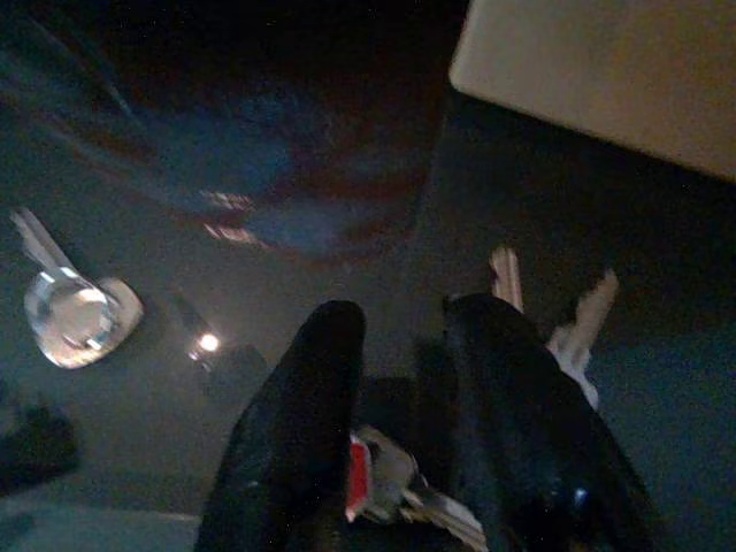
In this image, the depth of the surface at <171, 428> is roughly 12.1 cm.
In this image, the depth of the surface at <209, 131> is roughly 14.6 cm.
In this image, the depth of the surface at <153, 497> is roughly 11.6 cm.
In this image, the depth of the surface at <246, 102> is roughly 14.9 cm.
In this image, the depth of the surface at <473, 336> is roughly 8.0 cm.
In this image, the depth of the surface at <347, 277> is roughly 13.3 cm.
